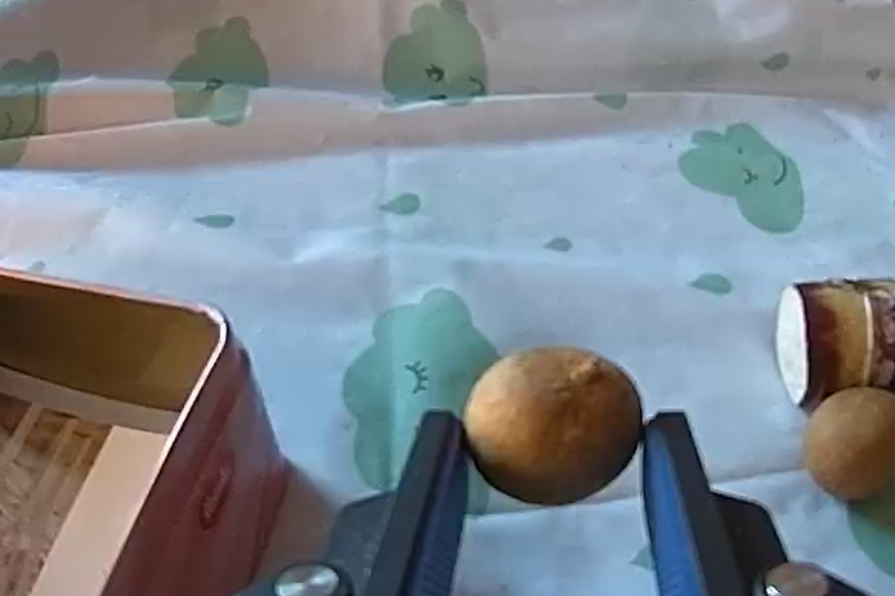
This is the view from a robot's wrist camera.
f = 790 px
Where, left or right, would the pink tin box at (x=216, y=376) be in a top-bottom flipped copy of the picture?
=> left
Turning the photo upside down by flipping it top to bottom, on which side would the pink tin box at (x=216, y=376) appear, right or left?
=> left
